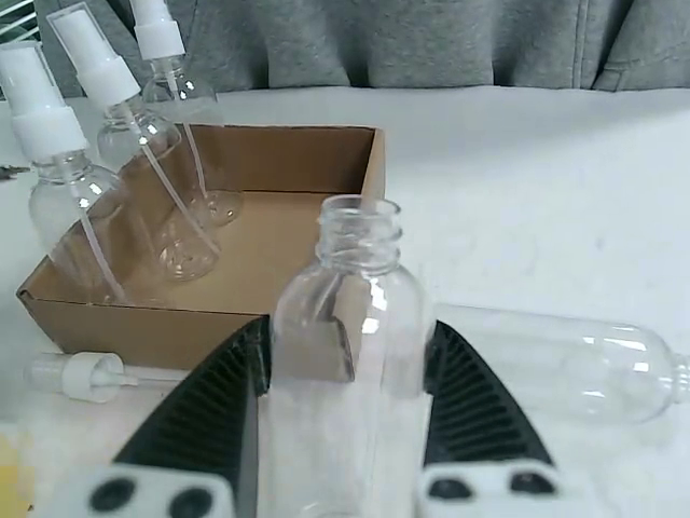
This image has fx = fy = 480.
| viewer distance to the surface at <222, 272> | 32 centimetres. |
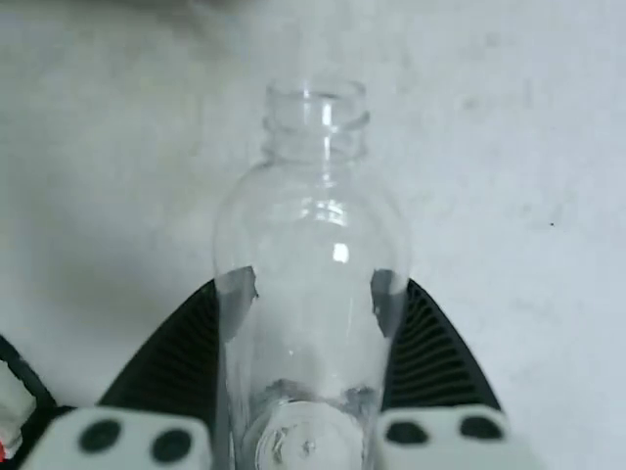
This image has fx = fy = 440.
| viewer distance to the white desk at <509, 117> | 20 centimetres. |
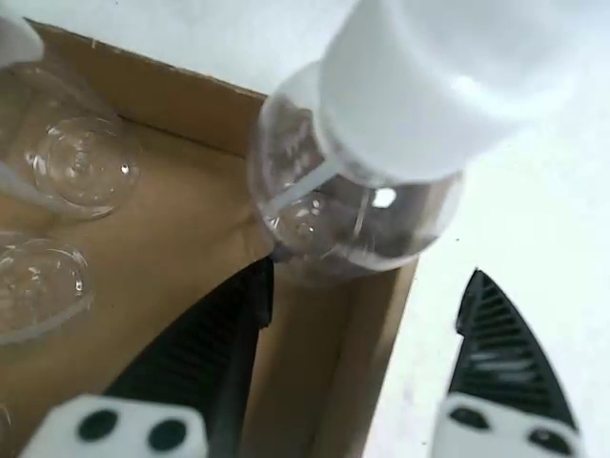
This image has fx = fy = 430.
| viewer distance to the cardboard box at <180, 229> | 19 centimetres. |
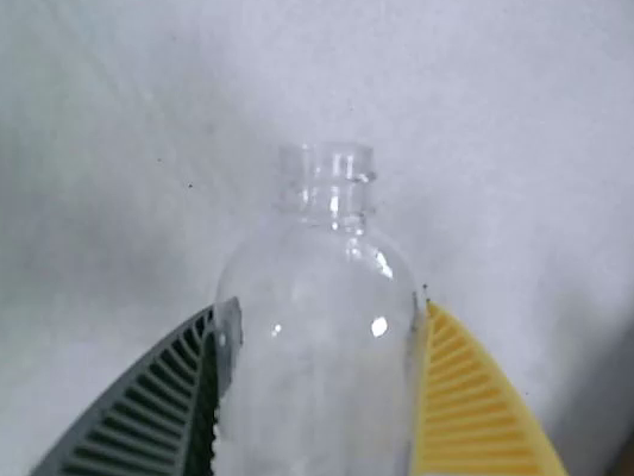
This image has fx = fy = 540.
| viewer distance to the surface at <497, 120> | 21 centimetres. |
